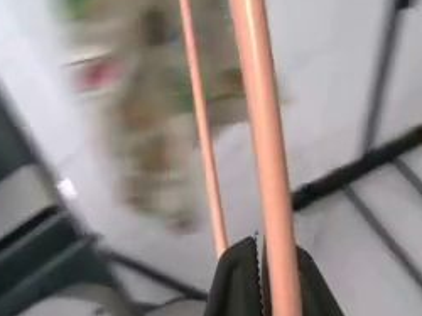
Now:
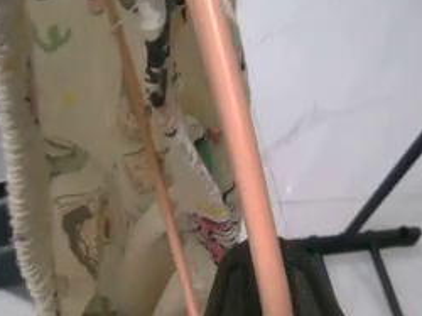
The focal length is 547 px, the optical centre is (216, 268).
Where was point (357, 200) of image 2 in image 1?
[365, 119]
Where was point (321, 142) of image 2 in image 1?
[312, 81]
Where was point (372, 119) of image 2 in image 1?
[352, 39]
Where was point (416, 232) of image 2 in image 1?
out of view
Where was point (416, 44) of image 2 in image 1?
out of view
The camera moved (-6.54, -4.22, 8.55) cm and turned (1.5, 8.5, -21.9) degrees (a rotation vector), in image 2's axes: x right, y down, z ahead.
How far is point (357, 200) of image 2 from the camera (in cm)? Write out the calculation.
Match in image 1: (365, 119)
Lens distortion: small
Without the rotation = (365, 119) rotated by (-1.5, -8.5, 21.9) degrees = (322, 187)
Parallax in x = 322 - 357 = -35 px
Pixels from centre = 322 - 216 = 106 px
Depth = (focal length * move right - pixels from centre * move ahead) / parallax = (547 * (-6.54) - 106 * 8.55) / (-35) = (-3577.38 - 906.3) / (-35) = -4483.68 / (-35) = 128.1 cm
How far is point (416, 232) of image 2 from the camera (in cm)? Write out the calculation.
Match in image 1: out of view, so can't triangulate
Estimated depth ≈ 126.0 cm
